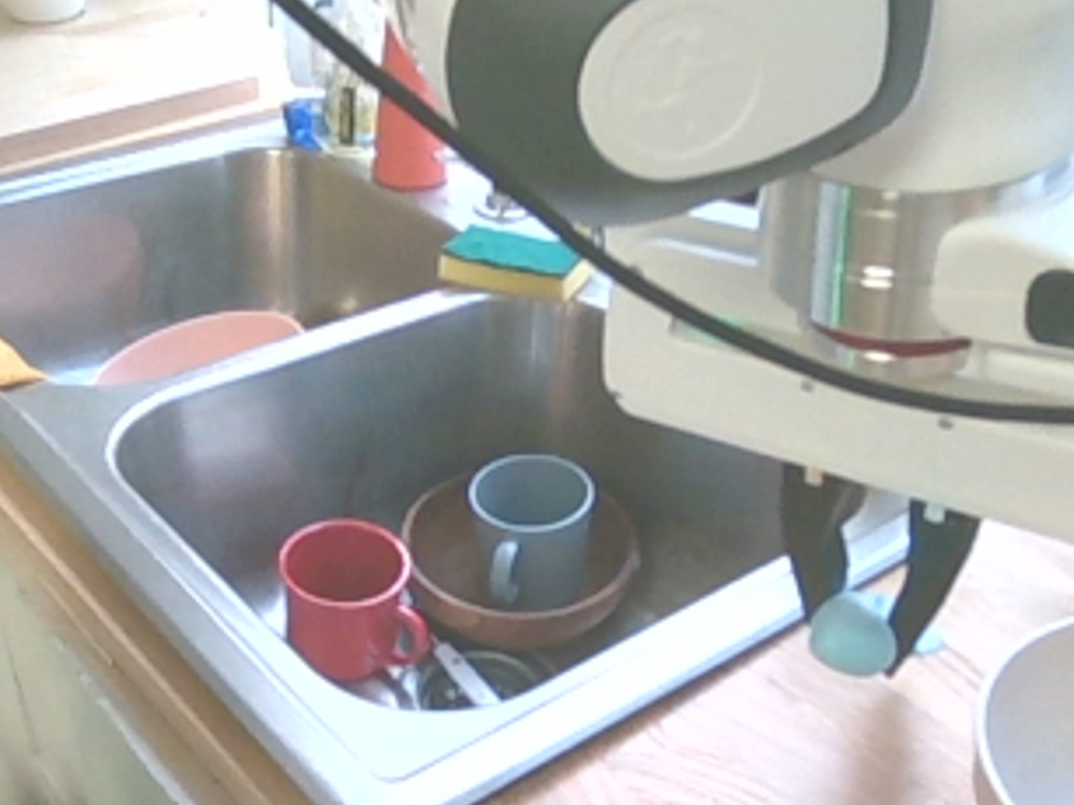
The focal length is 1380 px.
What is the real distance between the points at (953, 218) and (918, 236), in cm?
0.9
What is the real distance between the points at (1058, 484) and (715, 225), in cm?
12.9
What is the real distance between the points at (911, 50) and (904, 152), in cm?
4.1
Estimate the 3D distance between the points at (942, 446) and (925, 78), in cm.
13.1
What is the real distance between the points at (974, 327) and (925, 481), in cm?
7.9
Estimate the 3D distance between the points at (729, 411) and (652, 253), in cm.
6.1
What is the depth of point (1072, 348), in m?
0.360
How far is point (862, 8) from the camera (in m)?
0.292
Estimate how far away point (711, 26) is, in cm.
28.6
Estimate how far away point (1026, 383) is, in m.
0.394
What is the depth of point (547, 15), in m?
0.283
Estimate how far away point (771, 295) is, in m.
0.424
